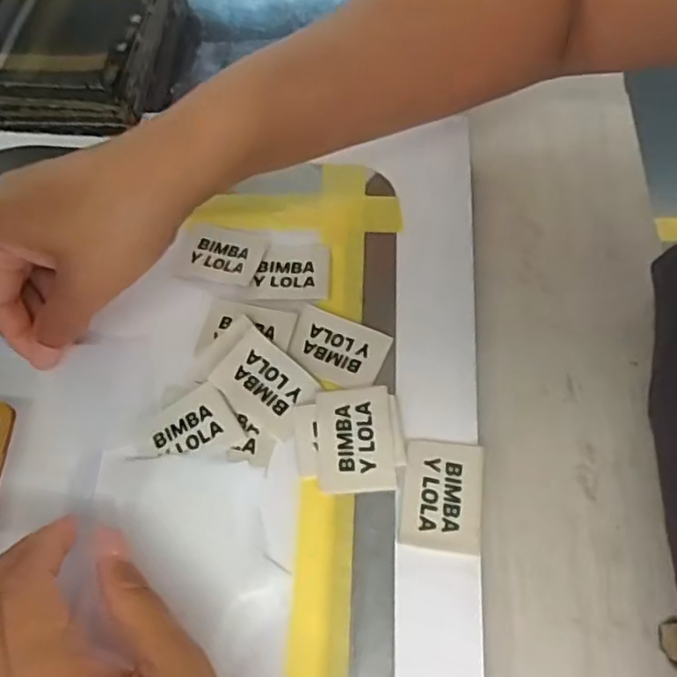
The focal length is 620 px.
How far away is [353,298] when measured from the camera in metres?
0.33

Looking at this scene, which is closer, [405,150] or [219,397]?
[219,397]

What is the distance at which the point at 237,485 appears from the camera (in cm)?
28.1

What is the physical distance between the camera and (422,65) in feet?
0.97

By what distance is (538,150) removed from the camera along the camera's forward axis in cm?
39.7

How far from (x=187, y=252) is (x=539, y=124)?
0.23m

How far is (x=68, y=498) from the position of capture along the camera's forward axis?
28.5cm

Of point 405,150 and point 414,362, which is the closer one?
point 414,362

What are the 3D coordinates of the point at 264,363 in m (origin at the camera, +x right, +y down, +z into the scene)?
(-0.037, 0.012, 0.302)

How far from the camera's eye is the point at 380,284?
0.33m

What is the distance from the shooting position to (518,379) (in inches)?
12.80

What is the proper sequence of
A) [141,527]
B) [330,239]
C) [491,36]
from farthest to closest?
[330,239] → [491,36] → [141,527]

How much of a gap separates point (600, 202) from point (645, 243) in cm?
3.6

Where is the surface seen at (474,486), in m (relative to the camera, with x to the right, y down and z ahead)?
(0.060, 0.066, 0.282)

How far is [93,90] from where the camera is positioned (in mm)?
350

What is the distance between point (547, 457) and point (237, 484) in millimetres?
148

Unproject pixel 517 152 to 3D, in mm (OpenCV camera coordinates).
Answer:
(109, -114, 394)

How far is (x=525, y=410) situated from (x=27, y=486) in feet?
0.81

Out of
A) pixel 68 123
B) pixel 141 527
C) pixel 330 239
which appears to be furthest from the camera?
pixel 68 123

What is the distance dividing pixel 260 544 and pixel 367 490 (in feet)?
0.17

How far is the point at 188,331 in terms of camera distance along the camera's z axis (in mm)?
321

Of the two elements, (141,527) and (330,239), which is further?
(330,239)

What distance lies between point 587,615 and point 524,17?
0.27 meters
